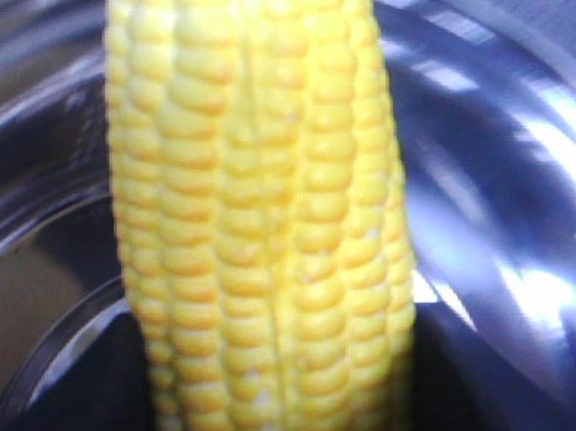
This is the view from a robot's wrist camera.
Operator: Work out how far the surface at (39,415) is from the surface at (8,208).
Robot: 111 mm
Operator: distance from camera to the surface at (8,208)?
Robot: 186 mm
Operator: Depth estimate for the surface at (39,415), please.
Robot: 86 mm
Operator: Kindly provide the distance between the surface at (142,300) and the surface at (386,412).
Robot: 36 mm
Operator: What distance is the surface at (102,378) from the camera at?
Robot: 91 mm
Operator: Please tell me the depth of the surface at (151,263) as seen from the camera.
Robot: 95 mm
